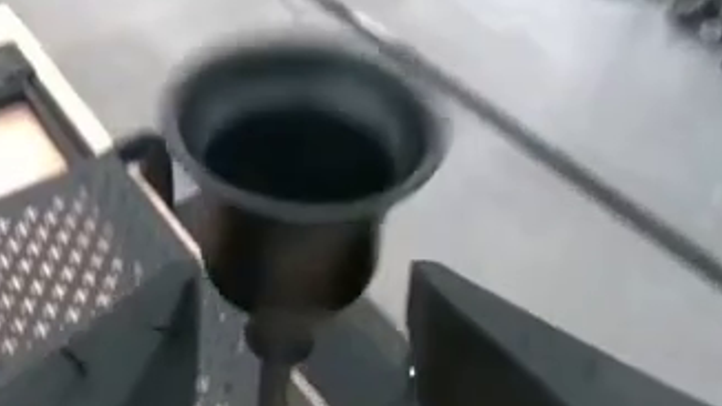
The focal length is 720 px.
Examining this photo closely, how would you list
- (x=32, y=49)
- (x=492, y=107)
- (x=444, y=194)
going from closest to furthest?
(x=32, y=49), (x=444, y=194), (x=492, y=107)

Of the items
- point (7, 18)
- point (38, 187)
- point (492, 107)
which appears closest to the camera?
point (38, 187)

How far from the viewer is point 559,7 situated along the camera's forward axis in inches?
105.07

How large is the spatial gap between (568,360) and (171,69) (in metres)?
2.128

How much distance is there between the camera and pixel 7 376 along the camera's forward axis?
29.8cm

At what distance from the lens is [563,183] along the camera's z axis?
6.489 ft

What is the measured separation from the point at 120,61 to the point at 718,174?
1.703 m

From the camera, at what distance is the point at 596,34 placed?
2.570 m

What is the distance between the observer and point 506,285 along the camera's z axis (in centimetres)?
169.3

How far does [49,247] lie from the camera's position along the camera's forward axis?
0.352 meters

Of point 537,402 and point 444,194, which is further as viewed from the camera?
point 444,194

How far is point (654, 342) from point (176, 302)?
66.83 inches

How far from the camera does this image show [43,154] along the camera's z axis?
590 mm

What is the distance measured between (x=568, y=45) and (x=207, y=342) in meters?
2.366

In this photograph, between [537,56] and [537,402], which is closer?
[537,402]

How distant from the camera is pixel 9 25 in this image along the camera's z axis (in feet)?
2.317

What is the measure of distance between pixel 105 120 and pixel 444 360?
1953 mm

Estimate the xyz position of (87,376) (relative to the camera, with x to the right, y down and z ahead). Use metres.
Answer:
(-0.026, 0.017, 0.066)

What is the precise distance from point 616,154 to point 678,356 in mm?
655

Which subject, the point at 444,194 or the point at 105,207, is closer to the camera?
the point at 105,207

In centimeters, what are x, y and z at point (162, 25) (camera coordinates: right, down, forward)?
(-64.7, -58.0, 227.0)

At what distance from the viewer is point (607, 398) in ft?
0.235

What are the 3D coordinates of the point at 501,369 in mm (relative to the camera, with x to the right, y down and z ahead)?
(14, 17, 80)
